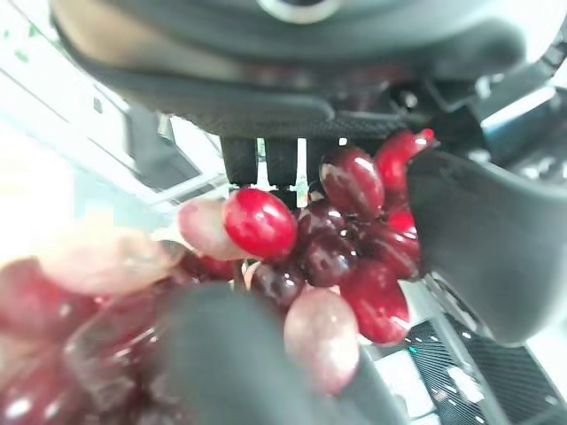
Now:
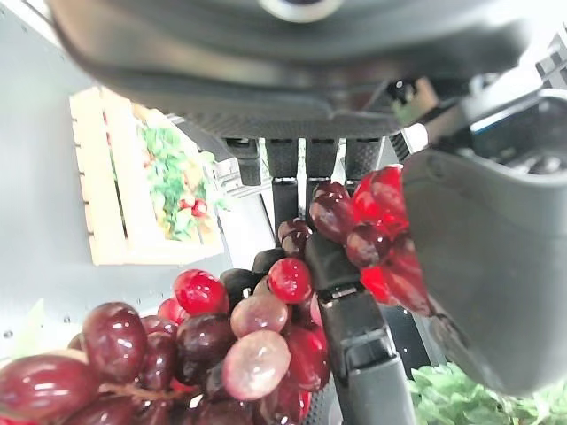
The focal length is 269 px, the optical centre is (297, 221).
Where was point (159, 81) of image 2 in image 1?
on the gripper
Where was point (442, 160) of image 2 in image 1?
on the gripper
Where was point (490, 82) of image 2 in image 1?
on the gripper
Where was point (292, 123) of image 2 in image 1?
on the gripper
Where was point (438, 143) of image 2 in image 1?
on the gripper
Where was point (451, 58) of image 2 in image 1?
on the gripper
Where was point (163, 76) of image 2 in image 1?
on the gripper
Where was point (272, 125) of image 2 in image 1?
on the gripper
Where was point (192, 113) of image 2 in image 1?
on the gripper
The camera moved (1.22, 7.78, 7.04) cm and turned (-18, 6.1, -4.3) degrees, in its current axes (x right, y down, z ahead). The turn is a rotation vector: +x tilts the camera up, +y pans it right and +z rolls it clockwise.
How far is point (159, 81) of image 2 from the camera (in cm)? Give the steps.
Match in image 1: it moves with the camera, so can't triangulate
Depth ≈ 5.2 cm
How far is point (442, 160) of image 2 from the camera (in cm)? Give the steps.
Match in image 1: it moves with the camera, so can't triangulate
Depth ≈ 6.3 cm
